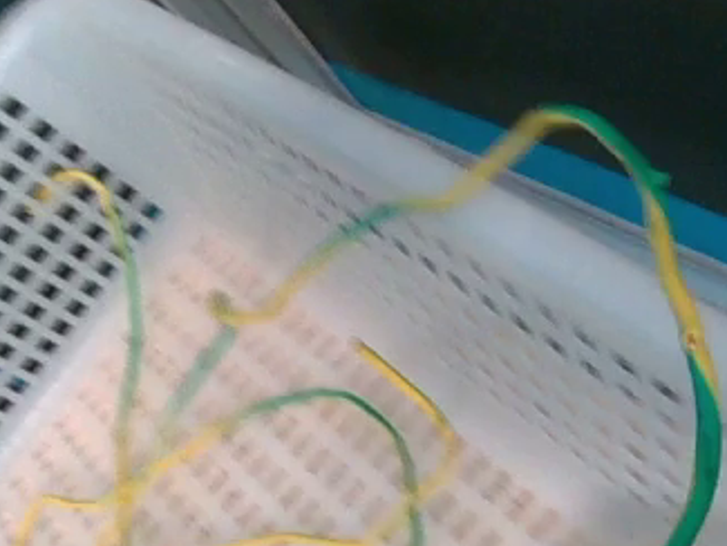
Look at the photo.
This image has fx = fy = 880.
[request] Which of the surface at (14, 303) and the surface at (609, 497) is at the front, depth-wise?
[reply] surface at (609, 497)
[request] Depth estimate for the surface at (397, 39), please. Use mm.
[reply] 324
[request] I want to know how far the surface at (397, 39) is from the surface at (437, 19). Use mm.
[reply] 37
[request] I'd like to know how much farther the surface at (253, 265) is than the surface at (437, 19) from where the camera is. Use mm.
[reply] 60
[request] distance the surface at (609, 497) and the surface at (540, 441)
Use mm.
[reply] 25
